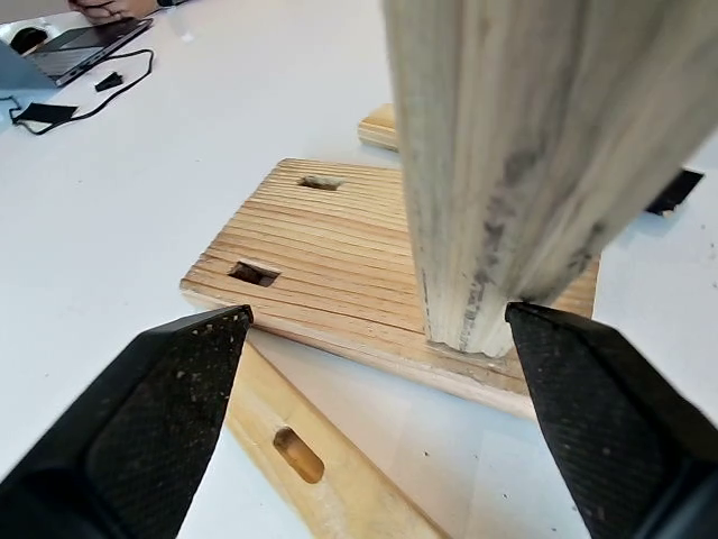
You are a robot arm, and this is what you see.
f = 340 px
Q1. What is the depth value of the spot at pixel x=249, y=444?
A1. Roughly 14.7 cm

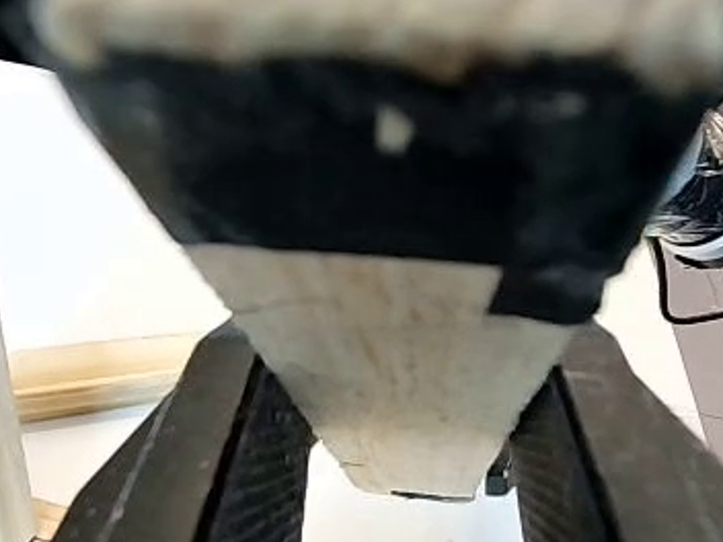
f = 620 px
Q2. What is the depth value of the spot at pixel x=329, y=333?
A2. Roughly 5.8 cm

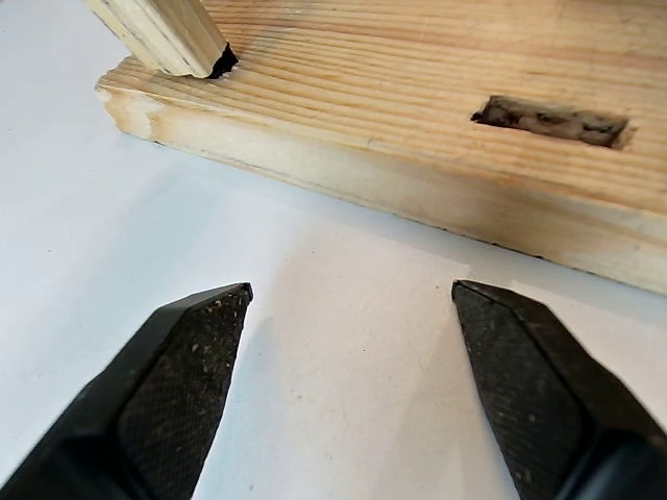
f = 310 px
Q3. What is the depth value of the spot at pixel x=471, y=18?
A3. Roughly 12.8 cm

